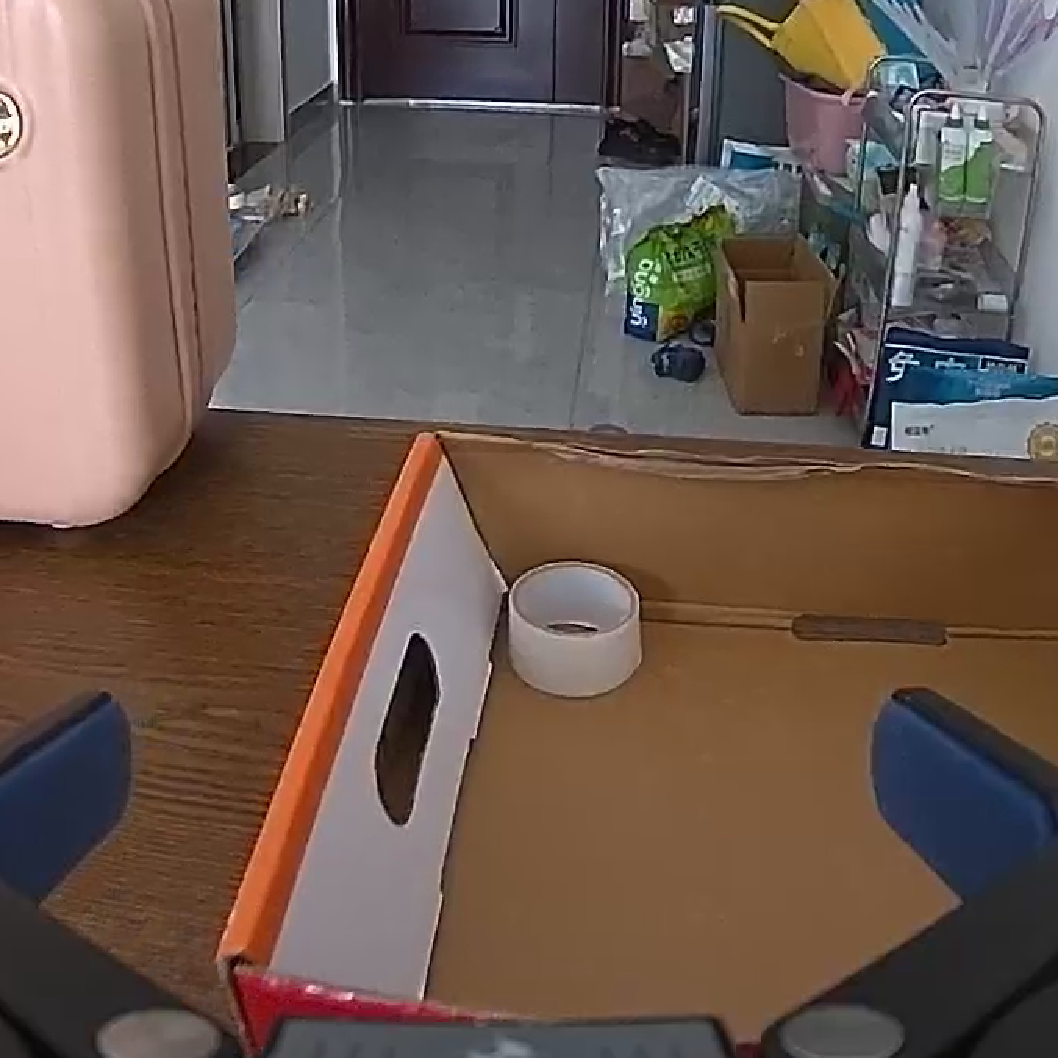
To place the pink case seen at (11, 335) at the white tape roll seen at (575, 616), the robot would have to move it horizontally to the right in the image.
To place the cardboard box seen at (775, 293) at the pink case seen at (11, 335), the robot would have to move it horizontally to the left in the image.
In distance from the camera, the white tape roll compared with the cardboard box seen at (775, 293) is closer.
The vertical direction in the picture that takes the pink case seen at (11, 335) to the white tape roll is down.
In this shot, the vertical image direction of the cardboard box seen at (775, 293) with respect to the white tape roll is up.
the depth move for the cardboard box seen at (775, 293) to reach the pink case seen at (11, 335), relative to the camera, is closer
